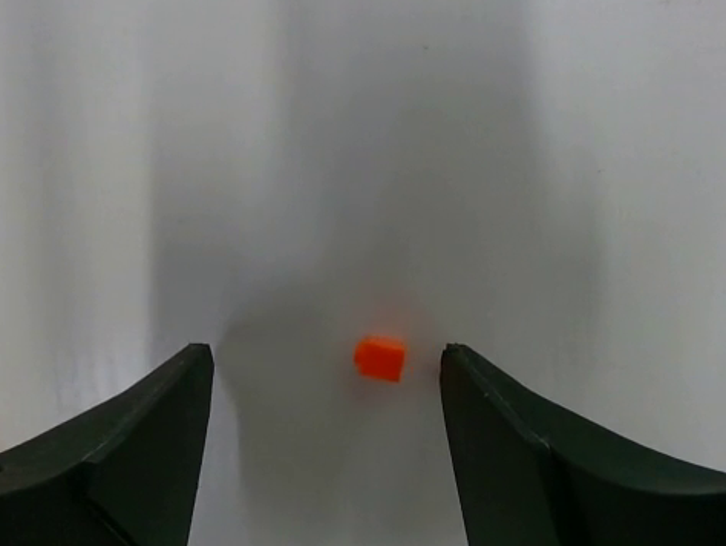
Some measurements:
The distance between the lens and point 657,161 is 15.0 centimeters.
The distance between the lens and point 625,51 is 15.0 centimeters.
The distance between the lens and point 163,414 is 10.6 centimeters.
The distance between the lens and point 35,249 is 15.6 centimeters.
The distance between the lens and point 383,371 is 14.8 centimeters.
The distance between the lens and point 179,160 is 15.4 centimeters.
